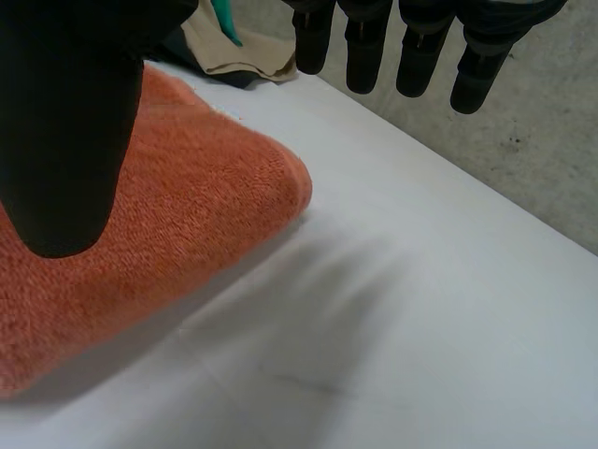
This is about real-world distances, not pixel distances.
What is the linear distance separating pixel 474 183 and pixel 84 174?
567 millimetres

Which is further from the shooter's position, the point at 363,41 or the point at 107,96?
the point at 363,41

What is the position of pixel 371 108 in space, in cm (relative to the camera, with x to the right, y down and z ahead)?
(13.5, -20.1, 65.8)

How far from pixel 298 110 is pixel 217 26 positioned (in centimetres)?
16.1

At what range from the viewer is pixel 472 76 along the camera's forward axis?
0.429ft

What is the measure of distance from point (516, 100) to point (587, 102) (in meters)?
0.08

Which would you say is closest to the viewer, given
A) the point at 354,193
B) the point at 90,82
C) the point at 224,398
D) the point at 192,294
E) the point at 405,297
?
the point at 90,82

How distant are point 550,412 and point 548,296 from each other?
147mm

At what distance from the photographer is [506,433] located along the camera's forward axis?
0.21 m

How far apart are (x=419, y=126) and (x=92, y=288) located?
58.4 cm

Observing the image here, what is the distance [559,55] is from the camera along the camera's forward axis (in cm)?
47.6

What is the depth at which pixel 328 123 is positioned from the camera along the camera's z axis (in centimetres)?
49.9

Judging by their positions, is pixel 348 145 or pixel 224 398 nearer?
pixel 224 398

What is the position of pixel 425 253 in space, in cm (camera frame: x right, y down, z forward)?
(11.5, 2.9, 32.6)

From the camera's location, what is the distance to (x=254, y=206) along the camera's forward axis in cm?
20.4

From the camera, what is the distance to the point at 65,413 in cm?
14.3

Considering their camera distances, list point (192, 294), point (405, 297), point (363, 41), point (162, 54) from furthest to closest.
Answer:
point (162, 54), point (405, 297), point (192, 294), point (363, 41)

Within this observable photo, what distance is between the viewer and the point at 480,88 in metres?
0.13

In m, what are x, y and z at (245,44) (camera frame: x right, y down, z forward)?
(-0.078, -0.273, 0.565)

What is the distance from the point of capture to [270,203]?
21.3 cm

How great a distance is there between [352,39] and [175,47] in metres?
0.36

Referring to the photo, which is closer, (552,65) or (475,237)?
(475,237)

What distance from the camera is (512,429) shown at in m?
0.21
